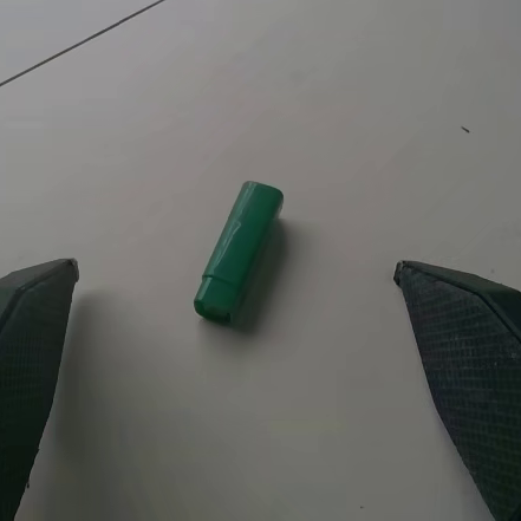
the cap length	3.3 cm.
